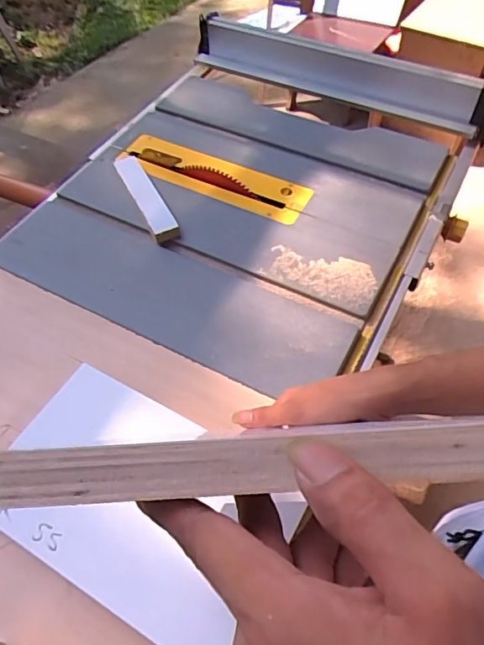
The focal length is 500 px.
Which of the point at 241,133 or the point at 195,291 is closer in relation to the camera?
the point at 195,291

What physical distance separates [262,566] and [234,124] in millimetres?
895

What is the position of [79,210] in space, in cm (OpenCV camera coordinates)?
(-26.4, -18.2, 81.8)

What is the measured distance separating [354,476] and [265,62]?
1.010m

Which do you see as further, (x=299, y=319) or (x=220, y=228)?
(x=220, y=228)

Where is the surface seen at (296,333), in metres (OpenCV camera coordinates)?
(0.073, 0.015, 0.681)

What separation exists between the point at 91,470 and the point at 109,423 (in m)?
0.405

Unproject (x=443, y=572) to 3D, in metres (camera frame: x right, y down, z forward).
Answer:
(0.055, 0.068, 0.138)

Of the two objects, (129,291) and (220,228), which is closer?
(129,291)

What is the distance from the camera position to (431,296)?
5.698ft

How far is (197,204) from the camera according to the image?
0.818m

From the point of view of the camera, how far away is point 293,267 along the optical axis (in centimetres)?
74.7

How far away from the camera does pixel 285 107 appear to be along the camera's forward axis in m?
2.264

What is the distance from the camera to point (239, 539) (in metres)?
0.170

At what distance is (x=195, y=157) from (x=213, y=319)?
33.3 centimetres

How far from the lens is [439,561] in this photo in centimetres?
14.0

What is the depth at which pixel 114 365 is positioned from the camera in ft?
2.161

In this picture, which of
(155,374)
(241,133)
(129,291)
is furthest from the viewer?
(241,133)

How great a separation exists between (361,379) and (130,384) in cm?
32.3

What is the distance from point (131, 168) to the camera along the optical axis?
2.776ft

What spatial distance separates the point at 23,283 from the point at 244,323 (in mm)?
327

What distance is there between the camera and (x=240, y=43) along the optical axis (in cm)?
100.8

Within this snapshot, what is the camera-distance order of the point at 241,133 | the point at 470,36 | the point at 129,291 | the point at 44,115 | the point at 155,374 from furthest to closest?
the point at 44,115, the point at 470,36, the point at 241,133, the point at 129,291, the point at 155,374
